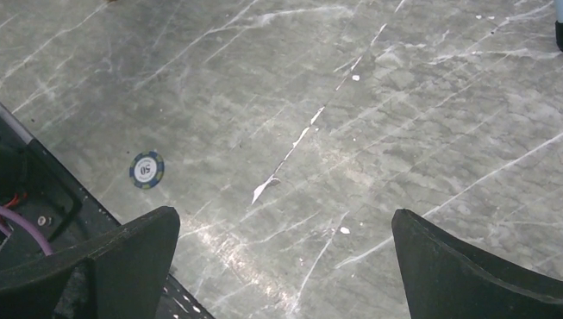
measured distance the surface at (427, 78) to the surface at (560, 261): 18.0 cm.
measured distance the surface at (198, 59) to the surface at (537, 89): 32.6 cm.
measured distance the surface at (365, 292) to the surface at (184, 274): 16.9 cm.
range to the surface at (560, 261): 26.7 cm.
